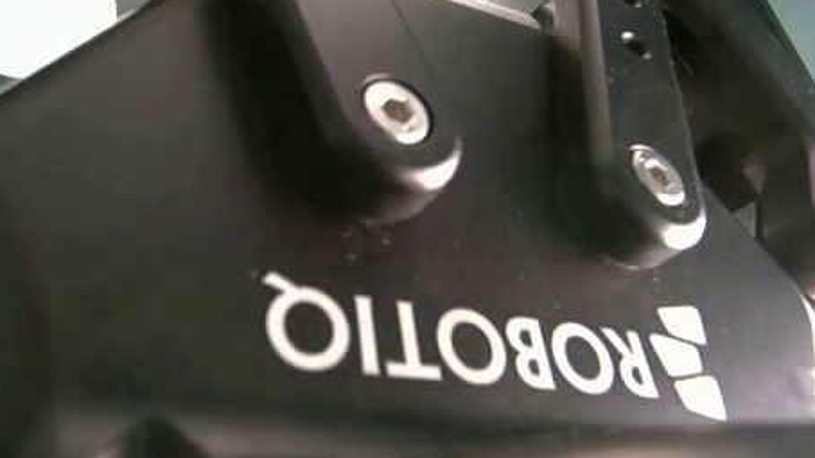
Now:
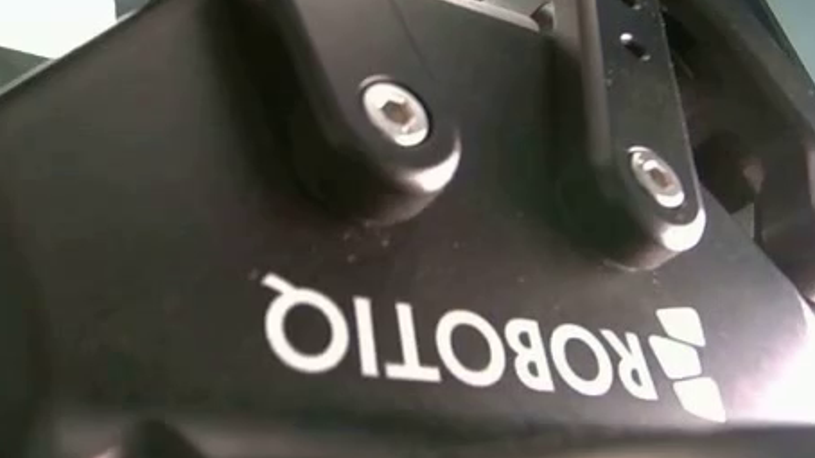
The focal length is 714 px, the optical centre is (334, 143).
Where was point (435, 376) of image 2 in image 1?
moved
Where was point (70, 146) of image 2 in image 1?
on the gripper
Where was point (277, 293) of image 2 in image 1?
moved
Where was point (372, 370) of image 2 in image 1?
moved
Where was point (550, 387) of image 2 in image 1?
moved
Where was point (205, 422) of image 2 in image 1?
on the gripper
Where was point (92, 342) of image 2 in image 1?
on the gripper
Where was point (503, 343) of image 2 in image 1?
moved
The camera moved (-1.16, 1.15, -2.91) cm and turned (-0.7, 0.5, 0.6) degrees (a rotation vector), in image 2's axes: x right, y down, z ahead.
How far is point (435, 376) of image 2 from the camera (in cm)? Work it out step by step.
Match in image 1: it moved, so can't triangulate
Depth by eye ≈ 6.8 cm
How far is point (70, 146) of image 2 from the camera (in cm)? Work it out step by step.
Match in image 1: it moves with the camera, so can't triangulate
Depth by eye ≈ 6.7 cm
